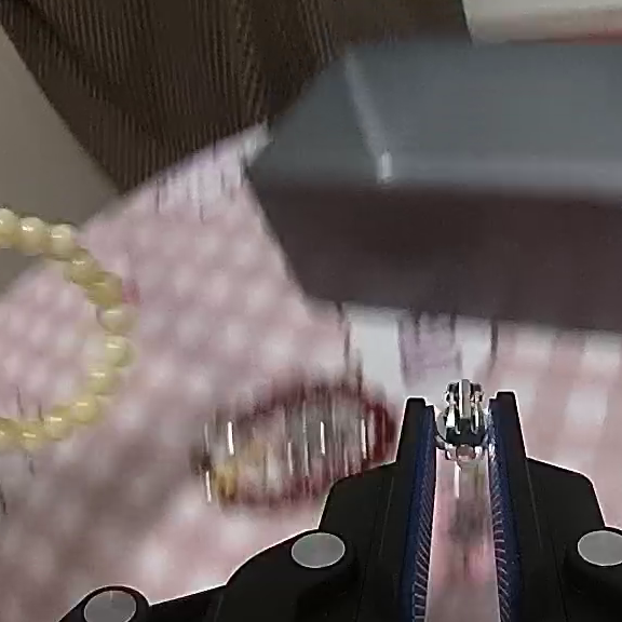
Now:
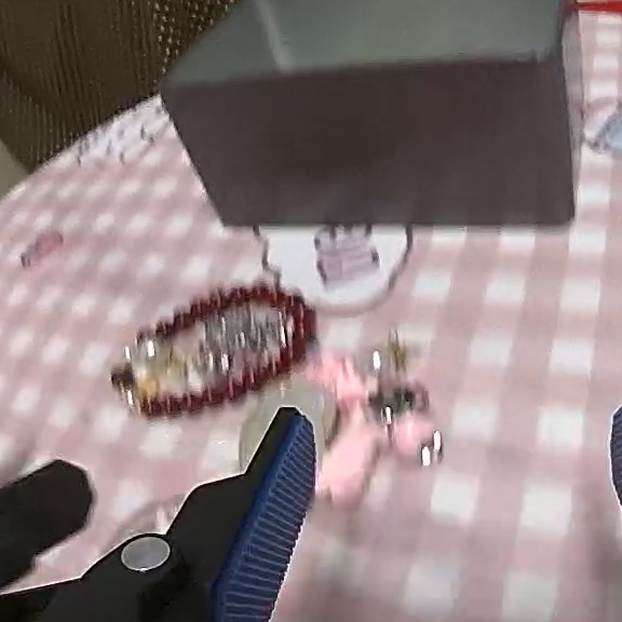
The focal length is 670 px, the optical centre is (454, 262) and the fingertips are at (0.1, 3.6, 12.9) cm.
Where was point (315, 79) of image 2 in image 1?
[415, 183]
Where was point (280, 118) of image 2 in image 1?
[374, 221]
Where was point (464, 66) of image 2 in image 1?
[571, 187]
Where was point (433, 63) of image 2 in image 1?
[536, 188]
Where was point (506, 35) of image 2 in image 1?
[613, 160]
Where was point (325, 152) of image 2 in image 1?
[416, 246]
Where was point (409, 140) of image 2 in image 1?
[503, 239]
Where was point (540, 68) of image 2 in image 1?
out of view
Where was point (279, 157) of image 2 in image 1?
[369, 258]
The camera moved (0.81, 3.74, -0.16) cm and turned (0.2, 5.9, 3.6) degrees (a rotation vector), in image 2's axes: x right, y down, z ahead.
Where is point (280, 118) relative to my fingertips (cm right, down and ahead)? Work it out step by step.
Match in image 1: (374, 221)
Lens distortion: small
With the camera's turn undone = (374, 221) rotated by (-0.2, -5.9, -3.6) degrees = (301, 230)
Disparity in y = 230 - 118 = 112 px
Pixels from centre = 230 - 262 = -32 px
Depth = (focal length * move down - pixels from centre * move ahead) / disparity = (670 * 3.74 - (-32) * (-0.16)) / 112 = (2505.8 - 5.12) / 112 = 2500.68 / 112 = 22.3 cm
Right of the camera ≈ -6.0 cm
Down from the camera ≈ -5.0 cm
Offset = (right, down, depth) - fingertips = (-6.0, -5.0, 22.3) - (0.1, 3.6, 12.9) = (-6.1, -8.6, 9.4) cm
Between the fingers? no
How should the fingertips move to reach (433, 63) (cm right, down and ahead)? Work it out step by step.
Match in image 1: (536, 188)
Lens distortion: small
With the camera's turn undone = (536, 188) rotated by (-0.2, -5.9, -3.6) degrees = (462, 188)
Disparity in y = 188 - 63 = 125 px
Pixels from centre = 188 - 262 = -74 px
Depth = (focal length * move down - pixels from centre * move ahead) / disparity = (670 * 3.74 - (-74) * (-0.16)) / 125 = (2505.8 - 11.84) / 125 = 2493.96 / 125 = 20.0 cm
Right of the camera ≈ -0.6 cm
Down from the camera ≈ -6.2 cm
Offset = (right, down, depth) - fingertips = (-0.6, -6.2, 20.0) - (0.1, 3.6, 12.9) = (-0.7, -9.8, 7.1) cm
Between the fingers? no
